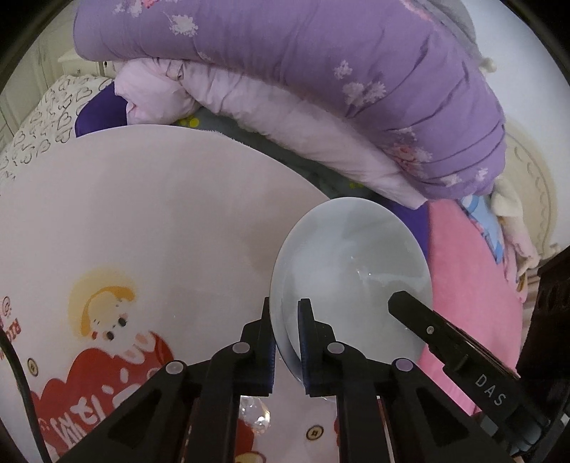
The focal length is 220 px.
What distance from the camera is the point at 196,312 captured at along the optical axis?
16.8 cm

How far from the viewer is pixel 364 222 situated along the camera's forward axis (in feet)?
0.479

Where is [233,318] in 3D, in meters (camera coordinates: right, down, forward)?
(-0.044, 0.058, 0.178)

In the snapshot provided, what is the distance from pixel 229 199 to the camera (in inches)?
7.93

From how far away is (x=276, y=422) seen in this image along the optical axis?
161mm

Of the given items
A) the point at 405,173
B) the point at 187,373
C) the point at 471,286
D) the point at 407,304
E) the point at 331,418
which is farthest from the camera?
the point at 471,286

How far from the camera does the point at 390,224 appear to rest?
0.143m

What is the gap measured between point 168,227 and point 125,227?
4.2cm

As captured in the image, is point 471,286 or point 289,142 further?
point 471,286

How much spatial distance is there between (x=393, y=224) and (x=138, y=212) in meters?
0.207

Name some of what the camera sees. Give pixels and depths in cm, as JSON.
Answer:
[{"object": "folded purple quilt", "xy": [321, 71], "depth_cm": 17.7}, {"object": "round pink table", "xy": [160, 214], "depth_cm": 17.4}, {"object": "pink blanket", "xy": [470, 292], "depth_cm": 47.7}, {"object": "pale blue-white bowl", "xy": [349, 271], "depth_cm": 16.2}]

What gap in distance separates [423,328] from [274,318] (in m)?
0.113

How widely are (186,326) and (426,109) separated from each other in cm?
31.8

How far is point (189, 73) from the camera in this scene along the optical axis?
0.804 ft

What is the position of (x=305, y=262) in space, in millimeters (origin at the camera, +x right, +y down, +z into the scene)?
(12, 9, 145)

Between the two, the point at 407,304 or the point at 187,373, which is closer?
the point at 187,373

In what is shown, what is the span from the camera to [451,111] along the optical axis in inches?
6.38

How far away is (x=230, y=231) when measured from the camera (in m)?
0.195
